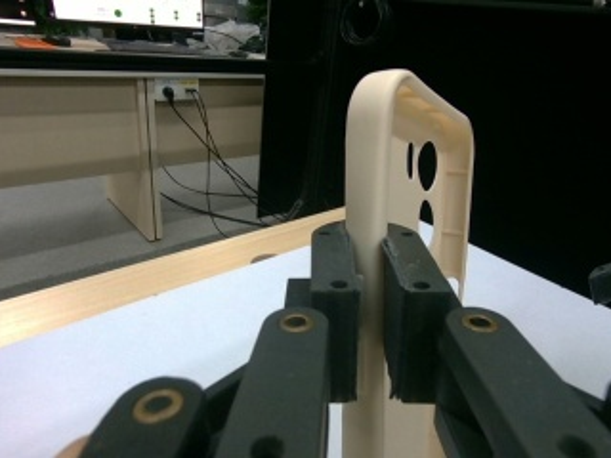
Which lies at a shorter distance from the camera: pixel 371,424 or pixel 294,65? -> Pixel 371,424
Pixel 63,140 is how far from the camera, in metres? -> 1.45 meters
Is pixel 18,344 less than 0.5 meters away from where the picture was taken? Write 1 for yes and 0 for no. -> 1
